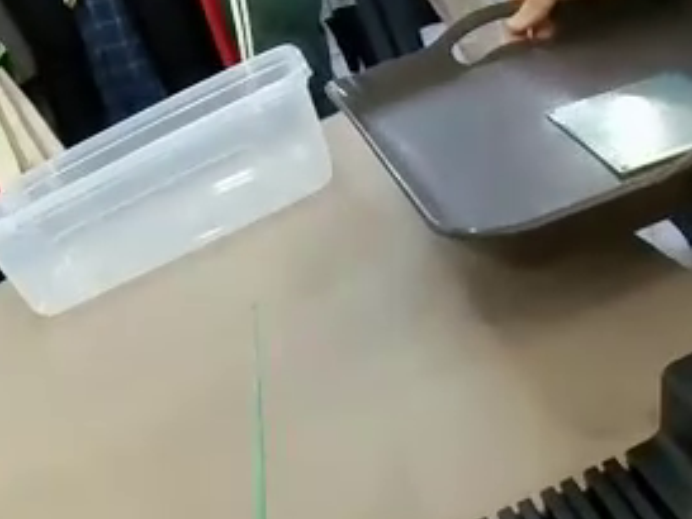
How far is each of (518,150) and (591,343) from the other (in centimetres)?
13.8

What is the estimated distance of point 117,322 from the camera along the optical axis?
683 mm

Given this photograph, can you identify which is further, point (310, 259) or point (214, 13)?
point (214, 13)

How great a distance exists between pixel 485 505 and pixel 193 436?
196mm

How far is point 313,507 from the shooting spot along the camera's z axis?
1.214 feet

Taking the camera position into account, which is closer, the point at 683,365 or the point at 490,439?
the point at 683,365

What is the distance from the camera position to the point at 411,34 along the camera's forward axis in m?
3.677

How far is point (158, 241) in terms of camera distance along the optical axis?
754 mm

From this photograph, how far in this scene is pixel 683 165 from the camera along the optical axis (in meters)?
0.348

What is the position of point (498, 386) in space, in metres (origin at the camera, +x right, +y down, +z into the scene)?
(0.068, 0.055, 0.400)

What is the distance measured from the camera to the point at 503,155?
49.9 cm

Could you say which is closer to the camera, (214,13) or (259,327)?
(259,327)

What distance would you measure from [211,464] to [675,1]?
44.8 cm

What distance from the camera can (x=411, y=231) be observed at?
0.607 meters

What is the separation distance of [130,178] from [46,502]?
31.9 cm

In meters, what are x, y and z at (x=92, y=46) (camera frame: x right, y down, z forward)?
(-0.526, -0.460, 1.853)

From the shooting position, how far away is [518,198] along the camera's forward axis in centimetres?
44.1
